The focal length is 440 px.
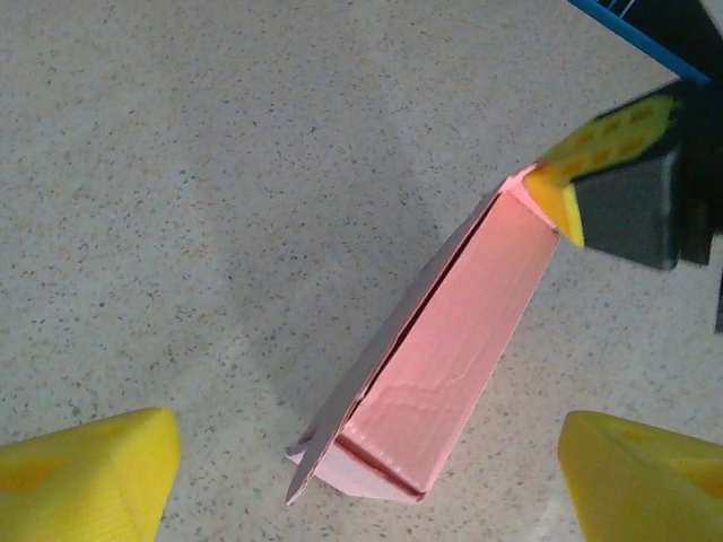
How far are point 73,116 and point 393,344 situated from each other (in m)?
0.309

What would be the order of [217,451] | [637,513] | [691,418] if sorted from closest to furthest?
[637,513], [217,451], [691,418]

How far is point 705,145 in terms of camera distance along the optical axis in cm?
14.3

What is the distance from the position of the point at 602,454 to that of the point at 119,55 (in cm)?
42.7

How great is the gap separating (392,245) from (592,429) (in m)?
0.250

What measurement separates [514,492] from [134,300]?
0.260 metres

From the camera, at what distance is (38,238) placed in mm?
278

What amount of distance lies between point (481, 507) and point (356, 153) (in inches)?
10.51

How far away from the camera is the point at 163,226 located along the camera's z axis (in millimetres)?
298

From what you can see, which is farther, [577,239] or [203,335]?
[203,335]

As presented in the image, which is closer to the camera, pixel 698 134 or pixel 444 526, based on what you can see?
pixel 698 134

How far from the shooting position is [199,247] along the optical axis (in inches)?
11.65

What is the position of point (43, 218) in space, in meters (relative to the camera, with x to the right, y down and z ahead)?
(-0.208, -0.034, 0.285)

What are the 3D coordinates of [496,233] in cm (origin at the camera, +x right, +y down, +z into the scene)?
(6.3, -1.7, 20.6)

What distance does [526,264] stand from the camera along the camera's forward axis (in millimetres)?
208

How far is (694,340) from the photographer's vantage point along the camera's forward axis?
1.109 ft

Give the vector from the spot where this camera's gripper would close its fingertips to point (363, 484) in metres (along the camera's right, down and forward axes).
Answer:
(-0.001, 0.058, 0.094)

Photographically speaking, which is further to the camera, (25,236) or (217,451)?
(25,236)

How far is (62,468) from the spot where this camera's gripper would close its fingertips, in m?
0.054

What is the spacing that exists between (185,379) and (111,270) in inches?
3.45

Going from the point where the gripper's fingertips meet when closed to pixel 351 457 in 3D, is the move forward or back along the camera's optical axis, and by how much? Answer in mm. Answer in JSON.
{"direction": "forward", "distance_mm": 63}

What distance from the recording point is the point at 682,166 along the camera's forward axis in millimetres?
152

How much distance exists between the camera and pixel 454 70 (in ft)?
1.415

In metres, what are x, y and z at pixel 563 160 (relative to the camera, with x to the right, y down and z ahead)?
(0.089, -0.048, 0.192)

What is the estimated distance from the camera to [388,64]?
0.416m

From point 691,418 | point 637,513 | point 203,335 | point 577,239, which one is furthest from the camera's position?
point 691,418

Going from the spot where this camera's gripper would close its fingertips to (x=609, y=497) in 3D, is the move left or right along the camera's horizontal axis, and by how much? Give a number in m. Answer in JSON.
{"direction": "right", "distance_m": 0.041}
